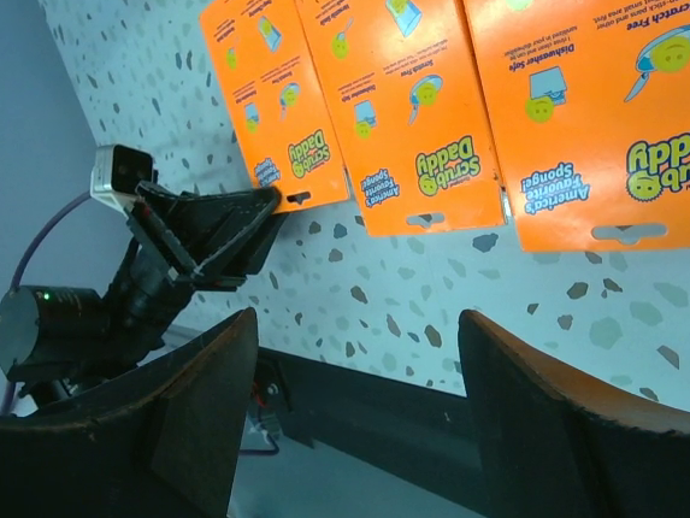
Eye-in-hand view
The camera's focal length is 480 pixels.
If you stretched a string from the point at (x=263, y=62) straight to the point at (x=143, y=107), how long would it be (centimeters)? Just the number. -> 32.2
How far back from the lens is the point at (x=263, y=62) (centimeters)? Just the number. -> 31.2
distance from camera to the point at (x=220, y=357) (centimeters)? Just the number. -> 11.0
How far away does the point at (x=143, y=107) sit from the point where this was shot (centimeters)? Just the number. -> 57.1
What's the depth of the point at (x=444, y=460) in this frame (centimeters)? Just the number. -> 39.4
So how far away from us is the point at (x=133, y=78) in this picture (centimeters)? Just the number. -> 56.3
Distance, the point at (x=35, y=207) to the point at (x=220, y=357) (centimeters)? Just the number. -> 75.1
